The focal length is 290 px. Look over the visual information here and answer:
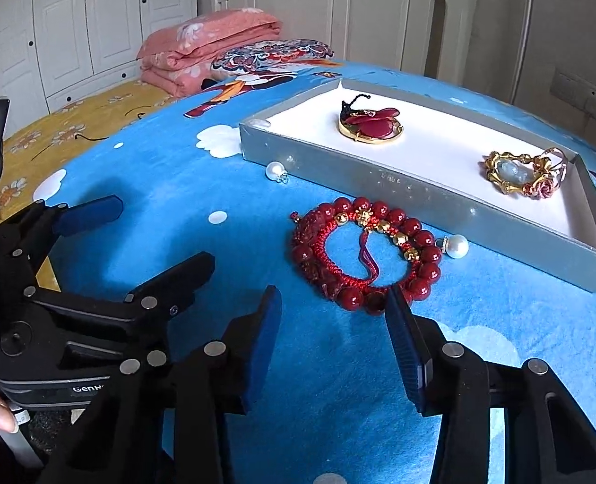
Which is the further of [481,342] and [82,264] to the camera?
[82,264]

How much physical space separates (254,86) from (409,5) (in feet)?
2.154

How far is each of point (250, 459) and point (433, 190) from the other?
0.163 meters

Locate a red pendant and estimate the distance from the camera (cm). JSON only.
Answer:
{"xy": [371, 124], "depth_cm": 23.5}

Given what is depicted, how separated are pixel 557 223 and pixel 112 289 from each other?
1.051ft

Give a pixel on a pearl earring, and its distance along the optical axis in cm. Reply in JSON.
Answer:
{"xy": [457, 247], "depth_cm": 14.7}

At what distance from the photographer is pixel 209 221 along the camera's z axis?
0.187m

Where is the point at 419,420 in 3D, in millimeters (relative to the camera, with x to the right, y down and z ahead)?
(47, 74, 96)

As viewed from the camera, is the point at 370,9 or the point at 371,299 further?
the point at 370,9

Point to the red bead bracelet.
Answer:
(367, 258)

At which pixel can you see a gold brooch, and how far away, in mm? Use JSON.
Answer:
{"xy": [525, 174], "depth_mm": 177}

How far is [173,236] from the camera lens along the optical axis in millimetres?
179

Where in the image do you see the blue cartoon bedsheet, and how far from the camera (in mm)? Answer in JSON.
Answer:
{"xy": [187, 176], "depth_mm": 228}

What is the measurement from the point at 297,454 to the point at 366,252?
0.110 meters

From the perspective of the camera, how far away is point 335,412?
0.338 ft

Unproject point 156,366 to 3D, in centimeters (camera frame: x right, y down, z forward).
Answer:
(-4.2, 3.6, 7.2)

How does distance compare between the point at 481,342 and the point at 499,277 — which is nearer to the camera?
the point at 481,342

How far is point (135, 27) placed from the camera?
1.416 m

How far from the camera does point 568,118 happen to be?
0.469 m

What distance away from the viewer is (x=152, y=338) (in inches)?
3.89

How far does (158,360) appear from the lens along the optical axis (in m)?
0.075

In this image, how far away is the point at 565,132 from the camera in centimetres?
31.4

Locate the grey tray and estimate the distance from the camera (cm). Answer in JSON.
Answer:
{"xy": [376, 176], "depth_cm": 17.1}
